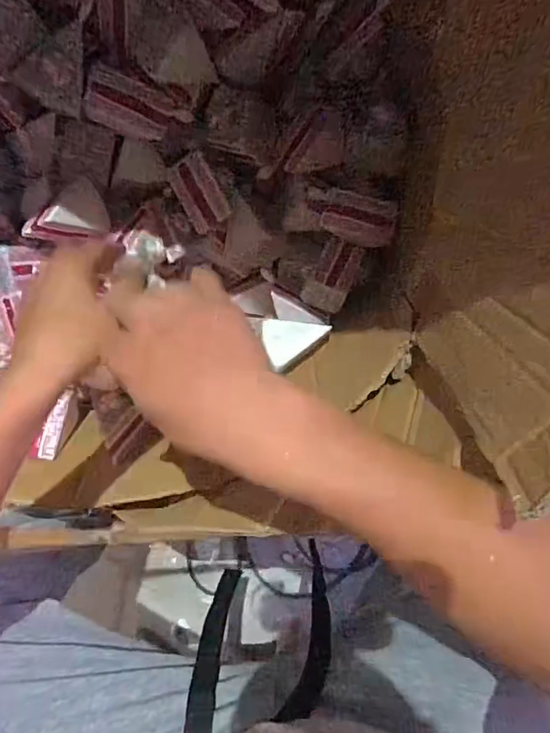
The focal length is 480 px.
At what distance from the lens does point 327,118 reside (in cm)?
54.7

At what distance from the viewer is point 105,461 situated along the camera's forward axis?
568 mm

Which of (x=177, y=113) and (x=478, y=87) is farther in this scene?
(x=177, y=113)

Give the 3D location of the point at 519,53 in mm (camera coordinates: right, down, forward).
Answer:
(225, -288, 445)

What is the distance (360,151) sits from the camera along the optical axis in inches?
21.64

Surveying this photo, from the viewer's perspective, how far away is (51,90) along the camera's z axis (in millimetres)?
526

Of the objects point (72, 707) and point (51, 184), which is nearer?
point (72, 707)

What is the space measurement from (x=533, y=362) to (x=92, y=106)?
1.718 feet

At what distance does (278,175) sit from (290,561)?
0.624 m

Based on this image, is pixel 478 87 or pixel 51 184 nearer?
pixel 478 87

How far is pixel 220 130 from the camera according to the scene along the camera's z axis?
1.832ft

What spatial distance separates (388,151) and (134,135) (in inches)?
11.44

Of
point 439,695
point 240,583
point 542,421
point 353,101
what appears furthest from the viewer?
point 240,583

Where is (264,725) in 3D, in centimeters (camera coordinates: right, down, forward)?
(-0.8, 29.4, 39.7)

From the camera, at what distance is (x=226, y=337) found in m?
0.287

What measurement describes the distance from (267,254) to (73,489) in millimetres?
364

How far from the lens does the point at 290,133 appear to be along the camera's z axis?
1.838 ft

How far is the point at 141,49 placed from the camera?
0.515 metres

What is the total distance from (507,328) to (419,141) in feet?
1.041

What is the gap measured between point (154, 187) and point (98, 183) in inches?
2.54

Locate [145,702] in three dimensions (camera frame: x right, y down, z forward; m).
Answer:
(-0.113, 0.293, 0.422)

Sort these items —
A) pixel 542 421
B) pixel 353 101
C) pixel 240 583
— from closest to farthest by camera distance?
1. pixel 542 421
2. pixel 353 101
3. pixel 240 583

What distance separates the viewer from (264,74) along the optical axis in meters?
0.535
